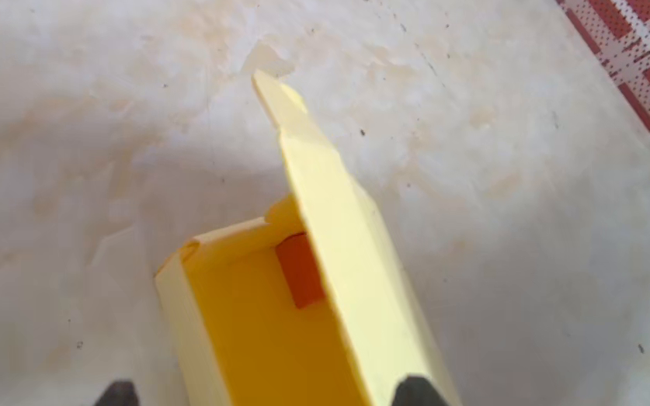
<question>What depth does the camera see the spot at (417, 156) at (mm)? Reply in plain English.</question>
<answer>About 376mm from the camera.</answer>
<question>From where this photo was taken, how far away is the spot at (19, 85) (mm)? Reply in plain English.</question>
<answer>The depth is 220mm.</answer>
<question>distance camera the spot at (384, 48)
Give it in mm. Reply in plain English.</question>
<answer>That's 406mm.</answer>
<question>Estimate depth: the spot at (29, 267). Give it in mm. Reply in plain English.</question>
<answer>Roughly 200mm.</answer>
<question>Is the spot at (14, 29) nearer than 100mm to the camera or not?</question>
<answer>no</answer>
